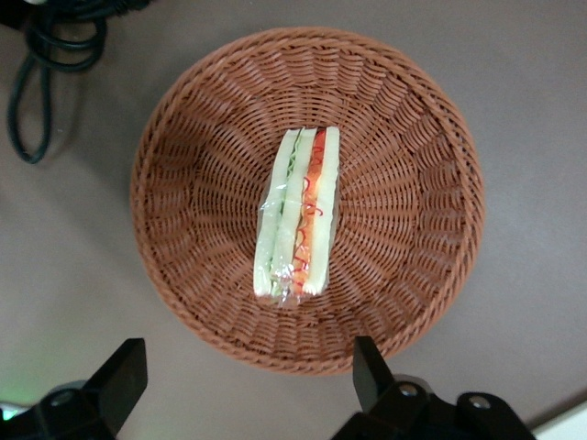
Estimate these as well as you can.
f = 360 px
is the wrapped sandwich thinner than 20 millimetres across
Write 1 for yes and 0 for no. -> 0
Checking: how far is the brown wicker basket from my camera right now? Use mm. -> 327 millimetres
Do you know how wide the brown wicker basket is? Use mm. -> 290 millimetres
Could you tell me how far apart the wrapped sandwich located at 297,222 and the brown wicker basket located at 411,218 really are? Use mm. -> 129 millimetres
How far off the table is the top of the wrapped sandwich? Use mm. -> 126 millimetres
